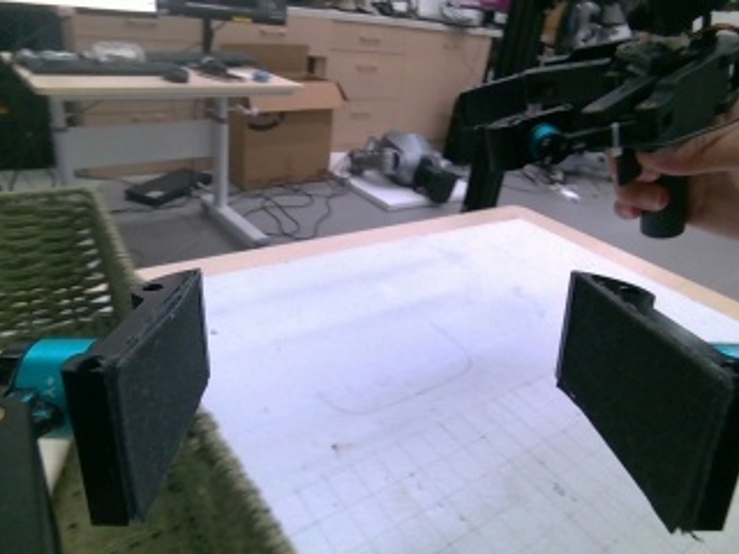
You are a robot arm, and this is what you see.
- Taking depth into account, what's the distance between point [723, 72] and point [629, 70]?
A) 0.04 m
B) 0.02 m
C) 0.17 m
D) 0.08 m
- A)
- Nearer to camera: point [723, 72], or point [232, 132]?
A) point [232, 132]
B) point [723, 72]
- B)
- Please report the distance between the lens and point [629, 70].
A) 0.39 m
B) 0.27 m
- B)
